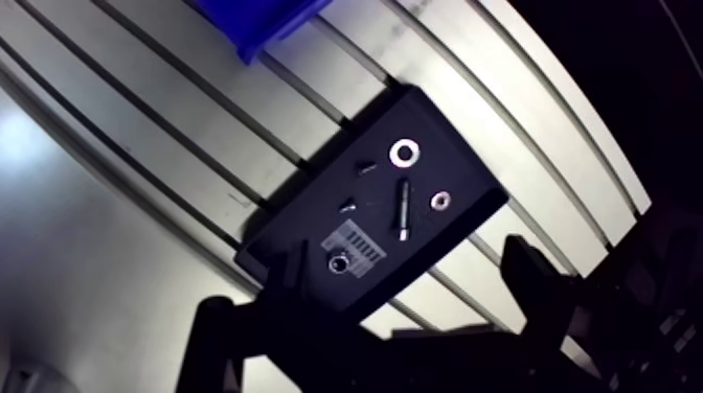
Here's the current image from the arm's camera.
Is the point at column 190, row 108 nearer the camera than the point at column 488, row 307 is? (Y/N) Y.
How far back from the lens is the pale label at column 357, row 245? Tell me briefly. 35.7 centimeters, roughly.
What is the depth value of the point at column 488, row 100? Answer in a sentence. That's 32.5 centimeters.
How far would I have to move to get from the point at column 20, row 333 to the large washer at column 405, row 153 in a straight line? Tell me briefly. Around 55.1 centimeters.
Who's farther from the camera here, the point at column 303, row 32 or the point at column 20, row 333? Answer in a sentence. The point at column 20, row 333 lies farther out.
Distance from the point at column 571, row 197 to the pale label at column 357, row 245? Tell me briefly. Just about 22.1 centimeters.
What is the distance between the camera and the large washer at column 405, row 153? Tell me briefly. 32.7 centimeters, roughly.
